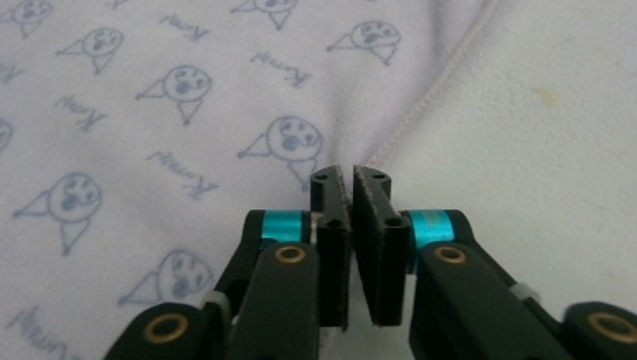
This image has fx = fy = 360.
### What's the distance to the hem at <421, 111> from the camera position?
13.3cm

### Of pixel <233, 113> and pixel <347, 38>, is the latter farther from the camera? Return a boolean.
true

### Using depth, how far is the hem at <421, 111> from pixel <502, 103>?
3.0cm

### Pixel <86, 85> — depth?
14.3cm

### camera to pixel <391, 240> distance pls
7.4cm

### Could you check if pixel <502, 103> is closer to the camera than 20cm? Return a boolean.
true

